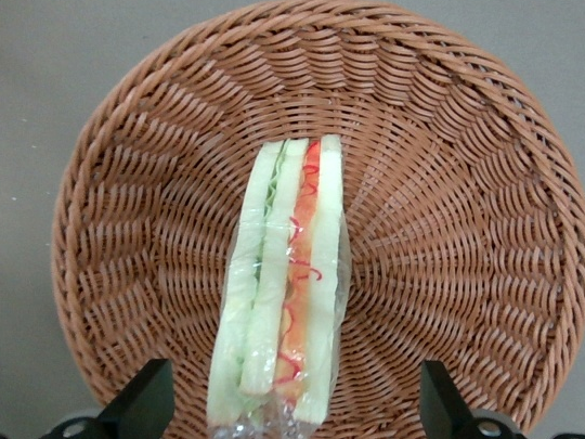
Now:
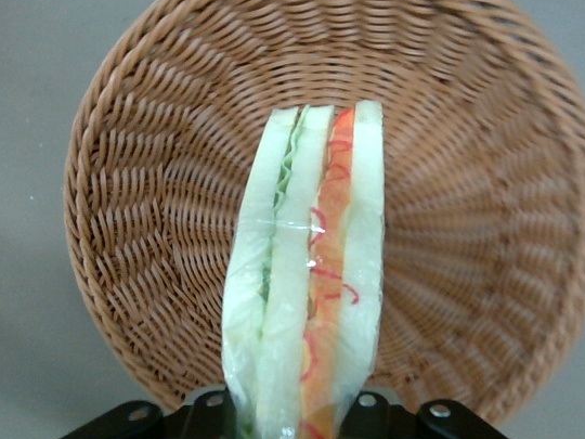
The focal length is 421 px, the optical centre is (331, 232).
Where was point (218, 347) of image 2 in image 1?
[190, 376]
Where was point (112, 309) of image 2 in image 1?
[87, 327]
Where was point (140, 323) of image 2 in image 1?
[114, 344]
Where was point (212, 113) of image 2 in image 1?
[221, 141]
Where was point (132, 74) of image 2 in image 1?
[150, 94]
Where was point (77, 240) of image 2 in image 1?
[62, 251]
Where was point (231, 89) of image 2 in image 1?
[243, 121]
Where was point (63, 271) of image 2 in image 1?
[34, 278]
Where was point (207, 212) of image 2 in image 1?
[200, 238]
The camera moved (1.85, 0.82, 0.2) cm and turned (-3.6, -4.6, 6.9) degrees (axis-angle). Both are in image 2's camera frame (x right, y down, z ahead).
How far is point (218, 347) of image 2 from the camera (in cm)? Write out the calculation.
Same point in image 1: (190, 376)
Lens distortion: small
Without the rotation = (190, 376) rotated by (3.6, 4.6, -6.9) degrees = (245, 358)
Disparity in x = 245 − 218 = 27 px
Pixels from centre = 245 − 331 = -86 px
Depth = (focal length × move right − pixels from centre × move ahead) ÷ disparity = (421 × 1.85 − (-86) × 0.2) ÷ 27 = (778.85 − (-17.2)) ÷ 27 = 796.05 ÷ 27 = 29.5 cm
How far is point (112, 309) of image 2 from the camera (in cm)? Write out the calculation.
Same point in image 1: (87, 327)
Lens distortion: small
Without the rotation = (87, 327) rotated by (3.6, 4.6, -6.9) degrees = (144, 321)
Disparity in x = 144 − 112 = 32 px
Pixels from centre = 144 − 331 = -187 px
Depth = (focal length × move right − pixels from centre × move ahead) ÷ disparity = (421 × 1.85 − (-187) × 0.2) ÷ 32 = (778.85 − (-37.4)) ÷ 32 = 816.25 ÷ 32 = 25.5 cm
